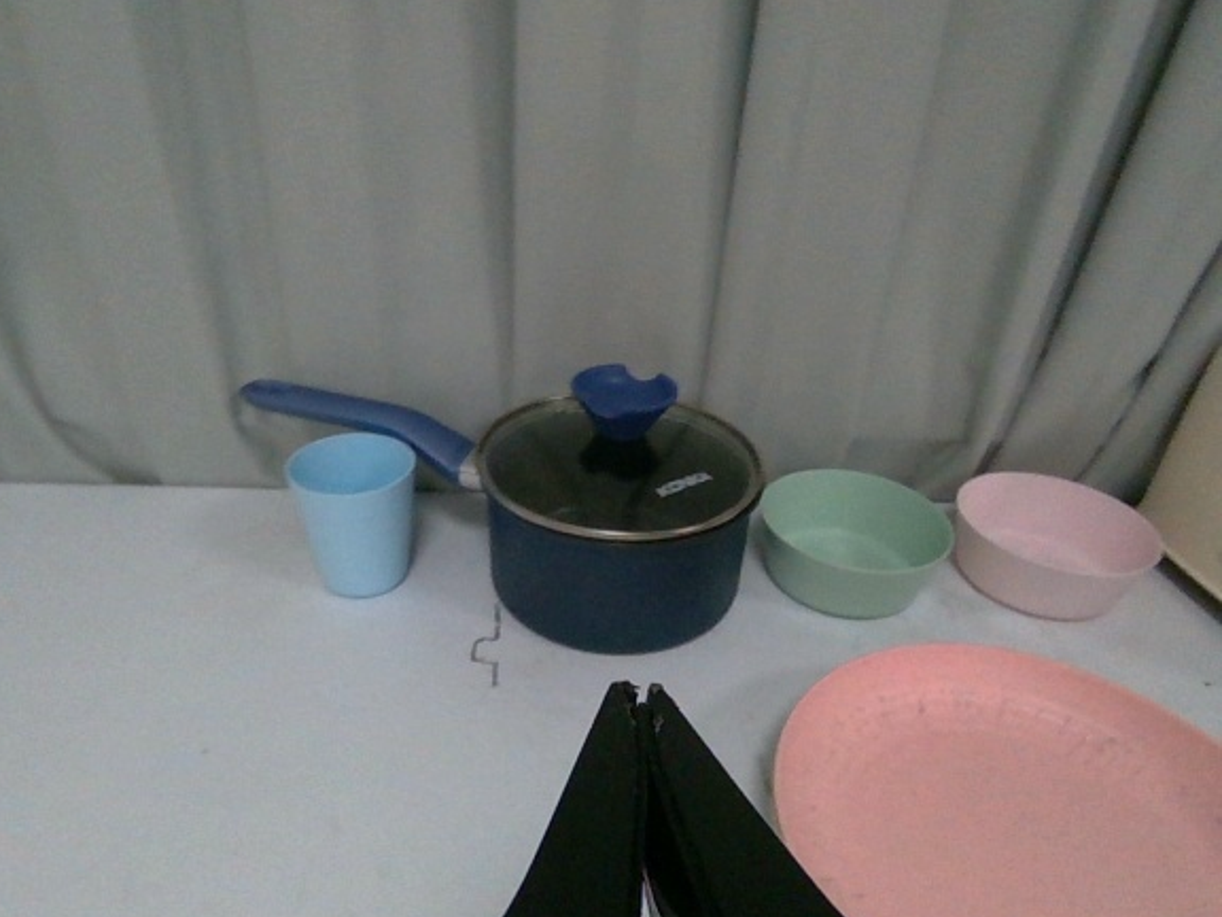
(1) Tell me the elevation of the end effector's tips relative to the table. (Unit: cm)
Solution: I'd estimate 26.3 cm.
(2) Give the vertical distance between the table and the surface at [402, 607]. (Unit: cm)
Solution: Its height is 0.0 cm.
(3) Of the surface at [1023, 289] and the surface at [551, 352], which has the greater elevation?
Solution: The surface at [1023, 289] is higher.
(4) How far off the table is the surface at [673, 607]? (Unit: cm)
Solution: It's 3.5 cm up.
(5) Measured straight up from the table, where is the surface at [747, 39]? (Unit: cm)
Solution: Its height is 30.8 cm.
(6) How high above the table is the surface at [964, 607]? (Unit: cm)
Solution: It's 0.0 cm up.
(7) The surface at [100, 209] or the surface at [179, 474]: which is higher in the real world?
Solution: The surface at [100, 209] is higher.
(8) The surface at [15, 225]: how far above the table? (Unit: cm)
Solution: Its height is 20.4 cm.
